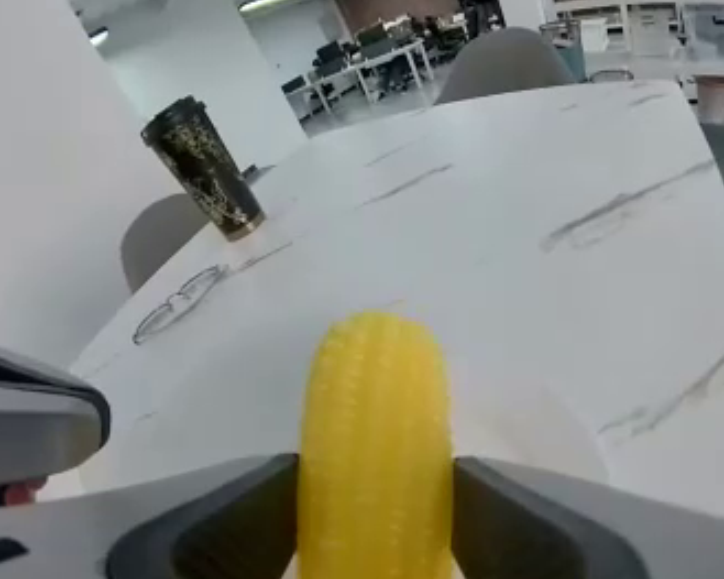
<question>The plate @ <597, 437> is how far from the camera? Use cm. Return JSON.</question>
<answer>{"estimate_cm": 11.5}</answer>
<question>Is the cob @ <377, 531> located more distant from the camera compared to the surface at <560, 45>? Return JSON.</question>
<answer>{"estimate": false}</answer>
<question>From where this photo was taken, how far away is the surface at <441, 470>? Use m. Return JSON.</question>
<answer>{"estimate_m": 0.099}</answer>
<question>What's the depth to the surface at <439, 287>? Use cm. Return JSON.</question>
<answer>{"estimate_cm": 22.0}</answer>
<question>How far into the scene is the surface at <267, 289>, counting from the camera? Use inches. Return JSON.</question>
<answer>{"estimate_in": 12.4}</answer>
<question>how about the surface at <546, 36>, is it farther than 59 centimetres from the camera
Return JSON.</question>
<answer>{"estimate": true}</answer>
